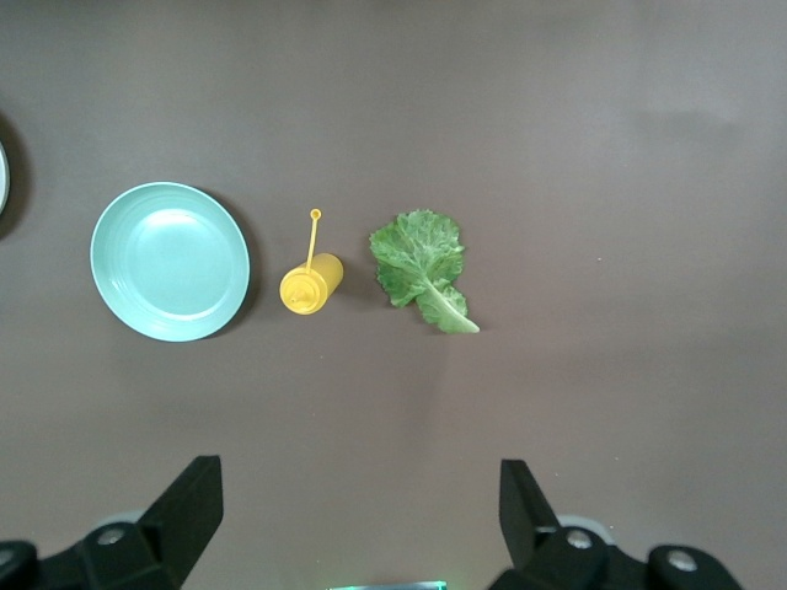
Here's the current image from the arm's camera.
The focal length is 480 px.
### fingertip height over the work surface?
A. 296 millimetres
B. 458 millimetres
B

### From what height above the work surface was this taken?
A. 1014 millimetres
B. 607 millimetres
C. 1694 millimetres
B

